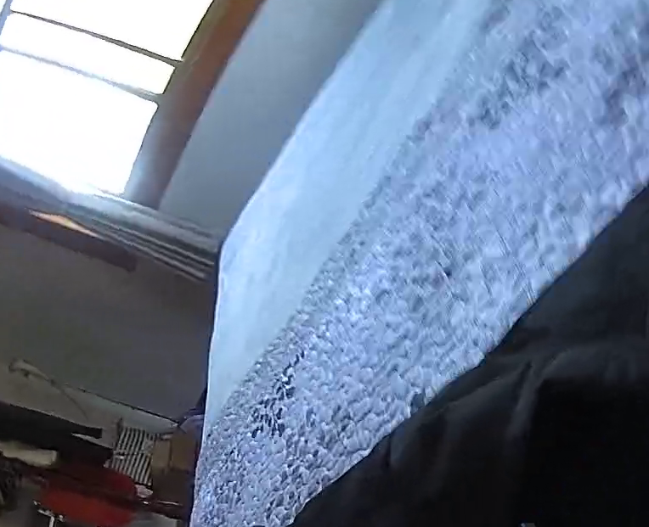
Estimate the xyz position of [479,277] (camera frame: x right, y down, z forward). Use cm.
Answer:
(13.6, 1.0, 45.0)

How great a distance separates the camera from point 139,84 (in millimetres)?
2268

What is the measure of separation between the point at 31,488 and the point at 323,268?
2.187m

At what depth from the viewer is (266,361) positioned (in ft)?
3.296

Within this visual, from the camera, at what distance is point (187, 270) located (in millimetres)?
2471

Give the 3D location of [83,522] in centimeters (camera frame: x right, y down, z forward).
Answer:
(-121.7, 115.7, 211.2)

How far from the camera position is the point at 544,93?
1.591 feet

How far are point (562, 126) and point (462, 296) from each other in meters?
0.186

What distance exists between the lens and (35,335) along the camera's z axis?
2.751 m

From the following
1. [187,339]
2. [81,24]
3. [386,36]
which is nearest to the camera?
[386,36]

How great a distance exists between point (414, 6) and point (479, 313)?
1011 millimetres

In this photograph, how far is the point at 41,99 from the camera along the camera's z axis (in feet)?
7.348

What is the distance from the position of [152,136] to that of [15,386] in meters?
1.660

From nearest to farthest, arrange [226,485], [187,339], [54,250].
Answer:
[226,485] → [54,250] → [187,339]

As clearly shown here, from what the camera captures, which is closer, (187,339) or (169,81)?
(169,81)

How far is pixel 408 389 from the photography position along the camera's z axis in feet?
1.575

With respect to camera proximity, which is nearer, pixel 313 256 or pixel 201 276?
pixel 313 256

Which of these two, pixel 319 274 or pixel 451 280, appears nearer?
pixel 451 280

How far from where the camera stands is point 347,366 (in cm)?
64.0

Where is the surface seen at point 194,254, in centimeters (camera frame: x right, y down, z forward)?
(-61.2, -6.3, 242.1)

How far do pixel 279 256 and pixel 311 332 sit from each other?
0.458 meters

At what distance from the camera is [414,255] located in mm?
601

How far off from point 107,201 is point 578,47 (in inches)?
88.96
